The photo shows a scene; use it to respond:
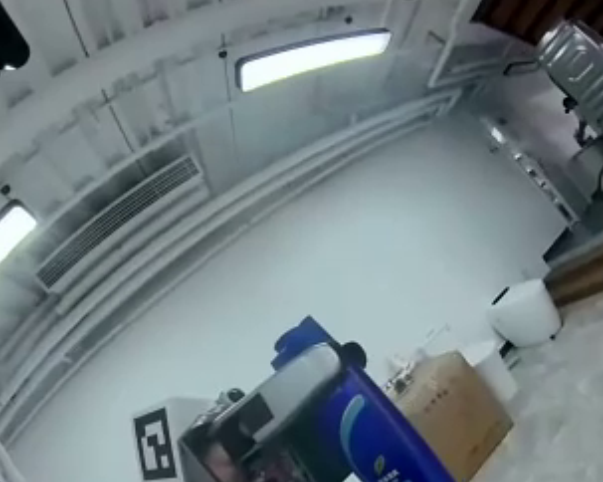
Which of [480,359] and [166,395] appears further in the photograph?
[166,395]

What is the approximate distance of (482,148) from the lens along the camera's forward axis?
366.7 centimetres

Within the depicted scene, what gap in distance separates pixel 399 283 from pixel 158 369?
7.161 feet

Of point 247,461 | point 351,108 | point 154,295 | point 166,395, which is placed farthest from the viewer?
point 351,108

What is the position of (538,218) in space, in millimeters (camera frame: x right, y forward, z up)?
(2906, 3225, 497)

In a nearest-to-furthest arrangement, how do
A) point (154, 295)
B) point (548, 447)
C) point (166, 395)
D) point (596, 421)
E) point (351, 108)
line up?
point (596, 421), point (548, 447), point (166, 395), point (154, 295), point (351, 108)

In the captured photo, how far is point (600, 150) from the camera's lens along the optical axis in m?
3.387

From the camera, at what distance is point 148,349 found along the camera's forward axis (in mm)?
2304

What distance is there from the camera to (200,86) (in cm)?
197.8

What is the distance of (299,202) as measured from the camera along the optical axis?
9.822ft

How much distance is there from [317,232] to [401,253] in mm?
803

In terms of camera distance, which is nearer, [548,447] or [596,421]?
[596,421]

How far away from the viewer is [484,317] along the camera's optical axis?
2.502 m

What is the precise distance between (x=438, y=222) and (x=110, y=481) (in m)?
3.848

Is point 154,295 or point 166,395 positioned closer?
point 166,395

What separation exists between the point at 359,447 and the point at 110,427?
276.9cm

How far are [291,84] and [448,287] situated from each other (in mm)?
2205

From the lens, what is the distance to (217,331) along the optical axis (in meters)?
2.379

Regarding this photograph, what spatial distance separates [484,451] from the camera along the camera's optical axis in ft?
4.106

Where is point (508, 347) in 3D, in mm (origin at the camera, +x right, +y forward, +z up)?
(2024, 2380, -927)

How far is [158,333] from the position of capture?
93.33 inches

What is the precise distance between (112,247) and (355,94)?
8.247 feet

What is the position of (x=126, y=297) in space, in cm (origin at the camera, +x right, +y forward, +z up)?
(-137.5, 225.8, -36.0)
